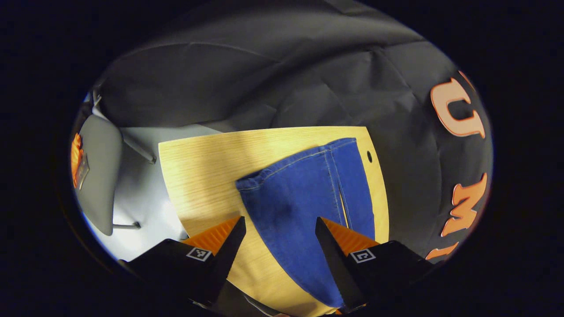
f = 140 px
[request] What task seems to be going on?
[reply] The gripper seems to be handling or folding a blue garment on a board.
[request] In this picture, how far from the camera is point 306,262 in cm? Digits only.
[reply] 19.1
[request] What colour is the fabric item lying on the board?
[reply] Blue
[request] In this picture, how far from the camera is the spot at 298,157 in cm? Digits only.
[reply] 24.7
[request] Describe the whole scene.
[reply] A two-fingered gripper with black and orange fingertips reaches towards a piece of blue fabric on a yellowish wooden-looking board. Creased black cloth with large orange-edged letters surrounds the board. A grey chair-like object stands on a pale floor at the left.
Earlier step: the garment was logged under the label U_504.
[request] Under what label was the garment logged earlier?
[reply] U_504
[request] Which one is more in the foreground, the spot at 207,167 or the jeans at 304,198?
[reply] spot at 207,167
